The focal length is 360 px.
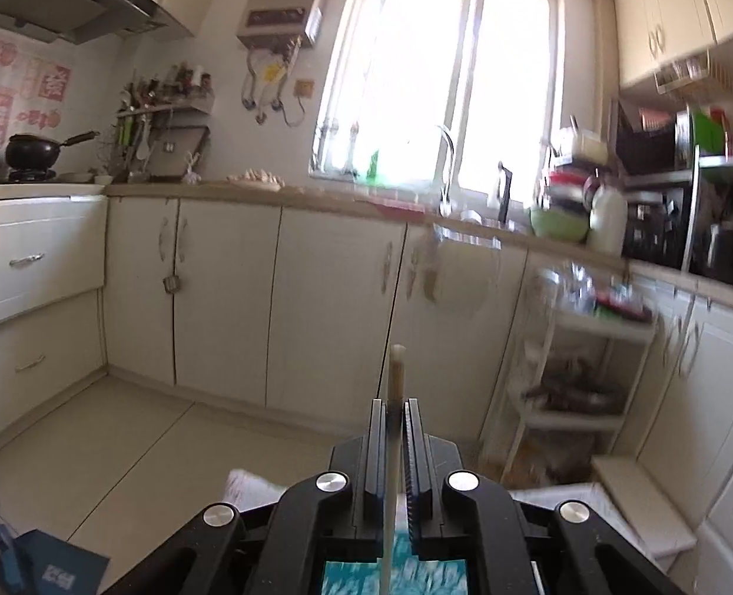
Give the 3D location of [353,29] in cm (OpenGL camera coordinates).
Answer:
(-8.5, 130.7, -141.0)

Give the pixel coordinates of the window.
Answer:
[443, 72]

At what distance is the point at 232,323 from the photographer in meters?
1.105

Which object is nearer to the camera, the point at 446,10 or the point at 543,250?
the point at 543,250

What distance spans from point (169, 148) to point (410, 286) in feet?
4.137

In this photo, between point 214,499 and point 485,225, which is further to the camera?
point 485,225

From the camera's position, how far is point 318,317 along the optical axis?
1.077 meters

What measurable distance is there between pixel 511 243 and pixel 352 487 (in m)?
1.019

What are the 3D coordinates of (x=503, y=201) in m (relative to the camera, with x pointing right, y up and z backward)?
(0.550, 0.396, -1.366)

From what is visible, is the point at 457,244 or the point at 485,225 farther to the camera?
the point at 485,225

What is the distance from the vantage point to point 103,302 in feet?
3.688

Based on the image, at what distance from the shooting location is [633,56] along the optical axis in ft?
3.388

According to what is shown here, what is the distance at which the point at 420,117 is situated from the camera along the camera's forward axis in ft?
4.918

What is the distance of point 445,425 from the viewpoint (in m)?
1.117

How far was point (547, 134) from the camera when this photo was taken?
145.6 cm

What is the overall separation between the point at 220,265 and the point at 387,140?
3.037 feet

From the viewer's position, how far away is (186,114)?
4.728ft

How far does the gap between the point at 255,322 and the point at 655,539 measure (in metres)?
1.221
